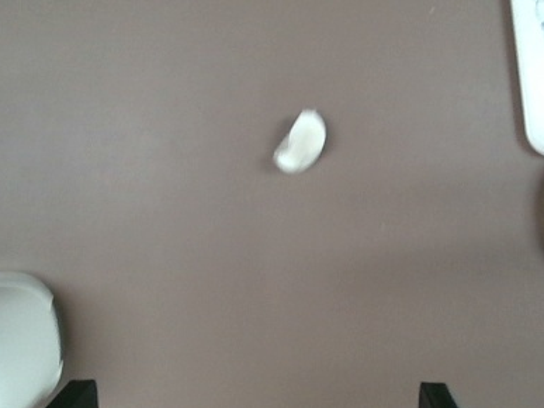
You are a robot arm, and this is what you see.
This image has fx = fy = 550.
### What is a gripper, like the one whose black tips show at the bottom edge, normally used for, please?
A gripper is normally used for grasping and holding objects.

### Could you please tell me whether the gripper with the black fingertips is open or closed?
It is open.

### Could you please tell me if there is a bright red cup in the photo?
No, there is no bright red cup in the photo.

### How far is pixel 117,170 from where the picture was taken? Report lengths in cm.
60.8

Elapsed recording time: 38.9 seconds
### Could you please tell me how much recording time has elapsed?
The elapsed recording time is 38.9 seconds.

### How far is the point at 300,142 from me, looking through this camera? Report lengths in cm.
57.9

### Say the depth of pixel 114,287. Report lengths in cm.
61.7

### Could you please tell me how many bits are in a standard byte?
Eight bits.

